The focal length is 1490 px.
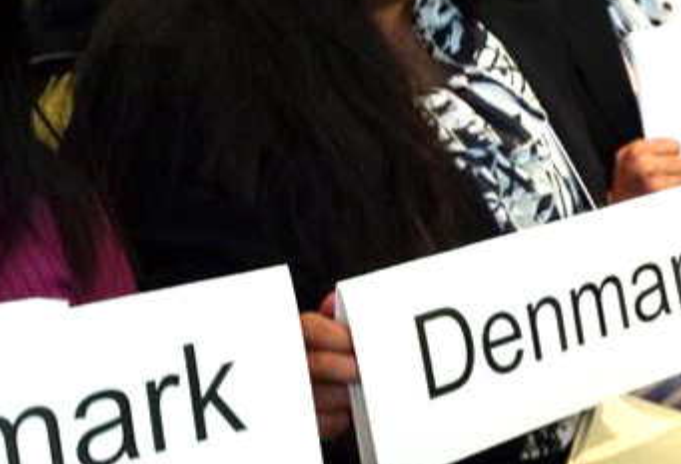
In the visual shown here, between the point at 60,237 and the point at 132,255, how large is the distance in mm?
156

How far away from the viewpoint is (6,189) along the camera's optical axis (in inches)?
59.0

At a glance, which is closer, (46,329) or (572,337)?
(46,329)

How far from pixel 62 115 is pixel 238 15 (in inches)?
12.0

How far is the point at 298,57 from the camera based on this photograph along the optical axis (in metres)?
1.67

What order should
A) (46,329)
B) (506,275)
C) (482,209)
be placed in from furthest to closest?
(482,209), (506,275), (46,329)

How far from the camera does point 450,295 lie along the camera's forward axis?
1.46m

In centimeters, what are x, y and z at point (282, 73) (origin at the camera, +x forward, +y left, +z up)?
(165, 6, 18)

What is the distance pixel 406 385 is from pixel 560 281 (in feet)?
0.71

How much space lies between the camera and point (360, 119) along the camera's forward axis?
1672 mm

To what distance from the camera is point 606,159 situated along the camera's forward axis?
2.23 m

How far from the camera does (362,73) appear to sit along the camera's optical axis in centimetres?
170

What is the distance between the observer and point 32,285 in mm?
1470

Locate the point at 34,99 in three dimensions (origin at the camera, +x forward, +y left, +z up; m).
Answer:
(1.56, 0.32, 0.14)

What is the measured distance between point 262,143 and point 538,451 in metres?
0.52

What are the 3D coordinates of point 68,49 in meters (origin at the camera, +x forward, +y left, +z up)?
(2.26, 0.42, 0.28)

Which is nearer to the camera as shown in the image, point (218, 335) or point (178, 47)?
point (218, 335)

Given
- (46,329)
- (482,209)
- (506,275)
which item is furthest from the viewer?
(482,209)

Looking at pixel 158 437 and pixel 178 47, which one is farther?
pixel 178 47

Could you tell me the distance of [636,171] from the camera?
1892 millimetres

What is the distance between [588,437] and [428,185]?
1.14 ft

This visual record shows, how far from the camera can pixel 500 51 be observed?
1.94 meters

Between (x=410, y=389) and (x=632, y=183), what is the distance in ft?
2.00
